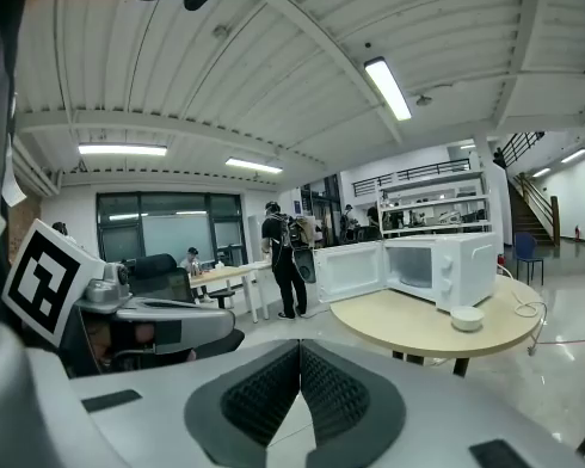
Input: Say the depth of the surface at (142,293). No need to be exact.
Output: About 1.1 m
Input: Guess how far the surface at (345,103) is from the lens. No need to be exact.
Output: About 2.3 m
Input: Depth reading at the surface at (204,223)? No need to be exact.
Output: About 4.4 m
